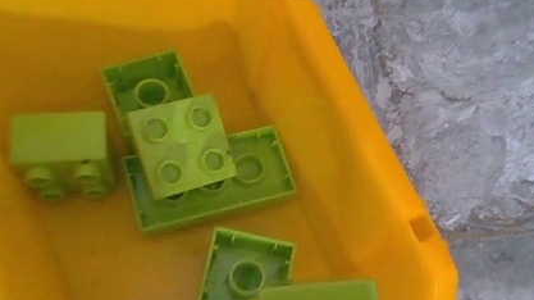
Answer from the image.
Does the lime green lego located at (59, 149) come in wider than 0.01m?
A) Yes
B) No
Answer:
A
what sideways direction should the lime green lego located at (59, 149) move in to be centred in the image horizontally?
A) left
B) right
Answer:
B
